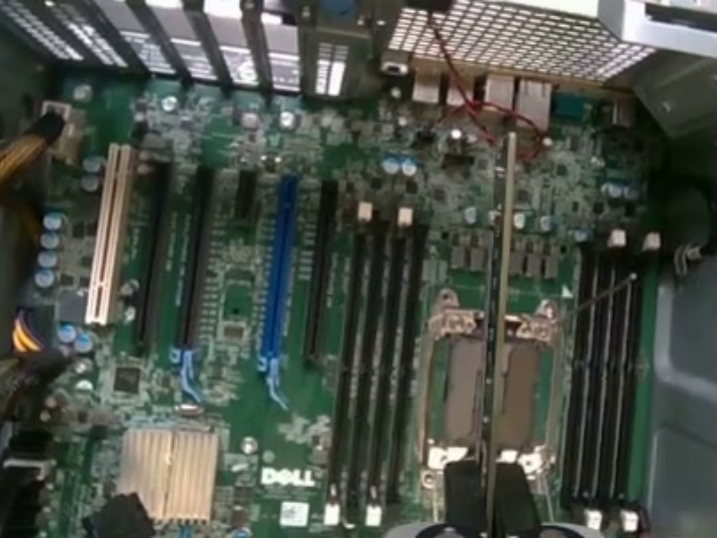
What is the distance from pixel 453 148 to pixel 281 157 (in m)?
0.091

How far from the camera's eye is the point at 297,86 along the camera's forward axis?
34.4 cm

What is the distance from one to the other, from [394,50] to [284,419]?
0.631ft

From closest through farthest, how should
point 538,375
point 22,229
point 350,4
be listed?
1. point 350,4
2. point 22,229
3. point 538,375

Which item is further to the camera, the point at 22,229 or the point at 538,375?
the point at 538,375

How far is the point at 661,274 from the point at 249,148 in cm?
23.5

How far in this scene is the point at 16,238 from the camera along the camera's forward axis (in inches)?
13.65

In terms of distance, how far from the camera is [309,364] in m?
0.366

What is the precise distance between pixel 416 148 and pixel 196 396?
16.7cm

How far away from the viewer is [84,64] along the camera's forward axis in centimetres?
34.9

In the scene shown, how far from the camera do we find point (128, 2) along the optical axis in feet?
0.834

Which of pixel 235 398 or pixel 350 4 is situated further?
pixel 235 398

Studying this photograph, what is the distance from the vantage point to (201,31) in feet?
0.906

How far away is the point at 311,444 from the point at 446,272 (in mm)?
112

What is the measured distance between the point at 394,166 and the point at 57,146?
0.523 feet

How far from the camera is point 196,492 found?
1.169ft

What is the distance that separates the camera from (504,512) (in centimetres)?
11.5

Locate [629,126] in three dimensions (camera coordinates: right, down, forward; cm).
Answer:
(14.3, -7.5, 35.3)

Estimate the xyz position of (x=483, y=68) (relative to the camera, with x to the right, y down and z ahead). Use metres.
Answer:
(0.062, -0.100, 0.337)

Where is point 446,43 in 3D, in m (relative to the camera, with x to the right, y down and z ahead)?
(0.040, -0.104, 0.314)

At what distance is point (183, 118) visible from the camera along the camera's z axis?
360 millimetres

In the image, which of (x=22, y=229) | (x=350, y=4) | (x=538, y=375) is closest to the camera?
(x=350, y=4)
